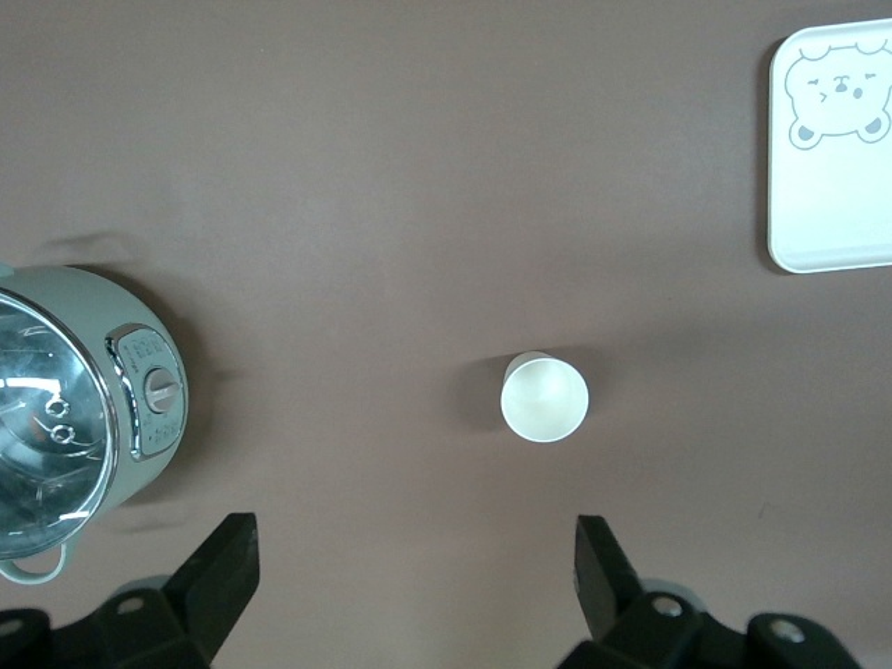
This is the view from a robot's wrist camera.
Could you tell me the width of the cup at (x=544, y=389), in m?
0.08 m
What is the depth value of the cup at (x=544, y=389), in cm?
52 cm
